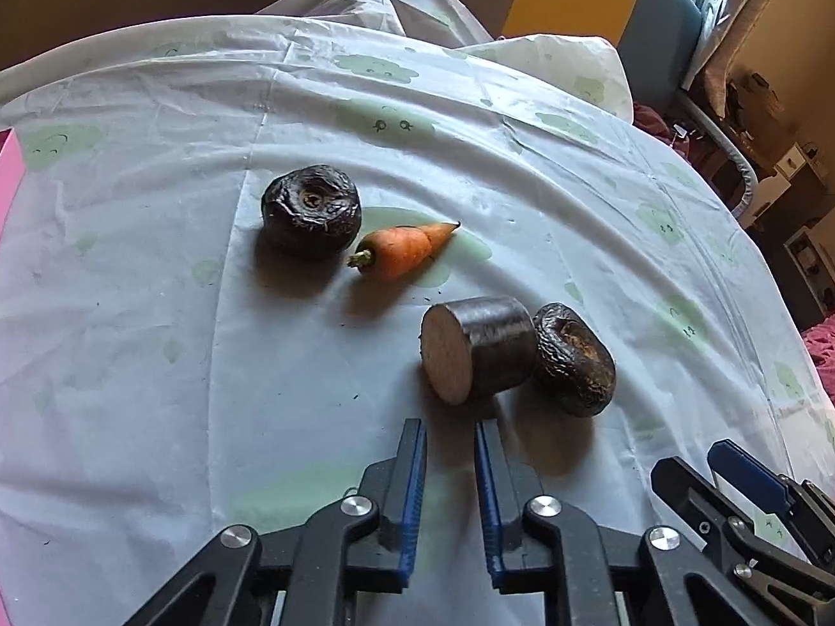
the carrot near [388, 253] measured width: 19mm
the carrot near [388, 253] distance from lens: 146mm
